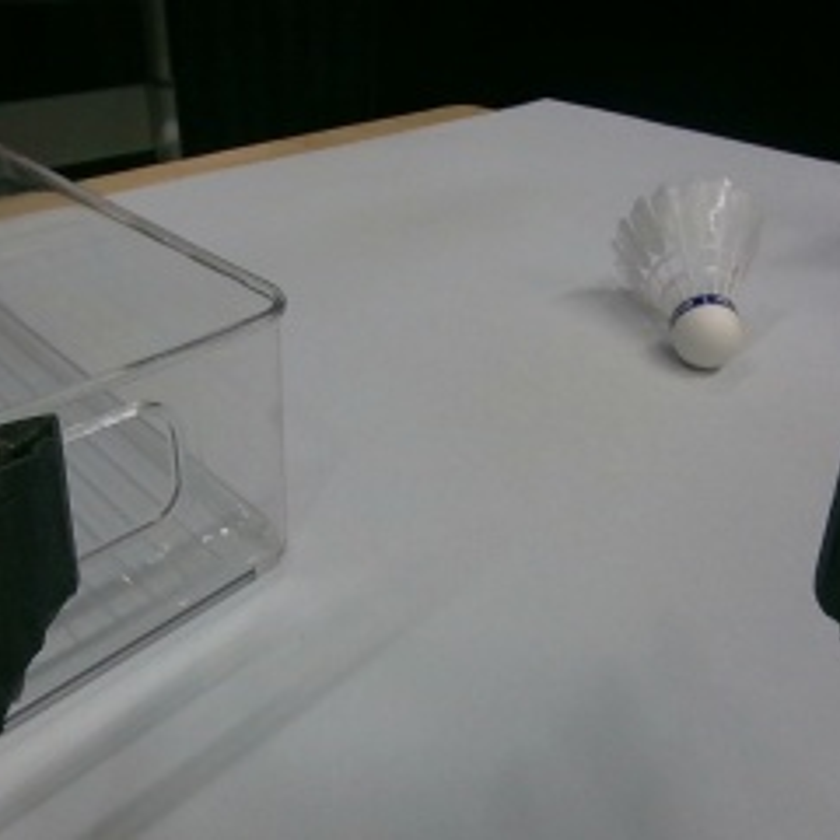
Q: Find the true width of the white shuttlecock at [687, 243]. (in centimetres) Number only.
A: 5.1
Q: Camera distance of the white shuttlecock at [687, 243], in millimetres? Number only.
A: 322
